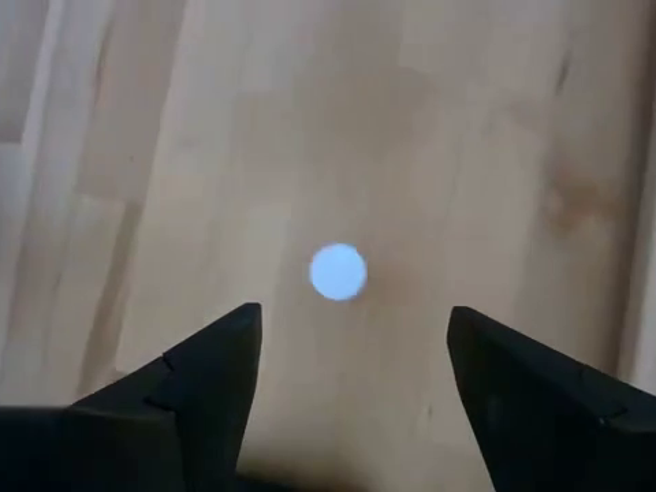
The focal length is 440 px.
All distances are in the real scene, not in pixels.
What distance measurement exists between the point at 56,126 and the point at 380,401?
10.85 inches

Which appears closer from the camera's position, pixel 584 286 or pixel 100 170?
pixel 584 286

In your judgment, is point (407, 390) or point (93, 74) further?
point (93, 74)

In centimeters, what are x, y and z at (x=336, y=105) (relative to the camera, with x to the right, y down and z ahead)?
(0.5, -8.7, 27.6)

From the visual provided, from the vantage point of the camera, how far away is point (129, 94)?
0.941ft

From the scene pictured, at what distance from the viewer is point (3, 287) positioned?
0.941 feet

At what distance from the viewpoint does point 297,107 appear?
27.8cm

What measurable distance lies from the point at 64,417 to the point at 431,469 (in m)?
0.266

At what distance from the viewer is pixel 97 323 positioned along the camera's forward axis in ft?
0.921

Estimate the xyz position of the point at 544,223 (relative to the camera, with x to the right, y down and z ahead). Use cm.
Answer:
(12.8, -1.3, 26.3)

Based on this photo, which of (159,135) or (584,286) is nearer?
(584,286)

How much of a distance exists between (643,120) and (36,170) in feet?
1.252

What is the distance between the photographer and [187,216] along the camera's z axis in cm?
28.0

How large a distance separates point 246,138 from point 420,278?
0.454ft

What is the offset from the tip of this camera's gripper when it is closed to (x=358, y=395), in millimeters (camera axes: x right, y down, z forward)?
(11, 70, 156)

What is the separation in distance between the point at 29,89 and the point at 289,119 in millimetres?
180

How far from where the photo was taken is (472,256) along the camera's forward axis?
0.871 ft

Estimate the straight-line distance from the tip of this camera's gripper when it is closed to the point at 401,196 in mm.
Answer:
173

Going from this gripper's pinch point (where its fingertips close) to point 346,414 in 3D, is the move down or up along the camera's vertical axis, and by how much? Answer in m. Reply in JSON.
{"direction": "down", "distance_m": 0.082}

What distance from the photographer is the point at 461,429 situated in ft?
0.853

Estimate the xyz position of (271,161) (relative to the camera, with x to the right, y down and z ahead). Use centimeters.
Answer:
(-3.6, -5.3, 27.8)

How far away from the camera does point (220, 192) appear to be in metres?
0.279

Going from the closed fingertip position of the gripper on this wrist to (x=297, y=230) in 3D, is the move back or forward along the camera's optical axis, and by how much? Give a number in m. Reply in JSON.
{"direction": "forward", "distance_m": 0.165}

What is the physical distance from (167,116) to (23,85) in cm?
10.5

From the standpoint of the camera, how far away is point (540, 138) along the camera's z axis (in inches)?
10.47
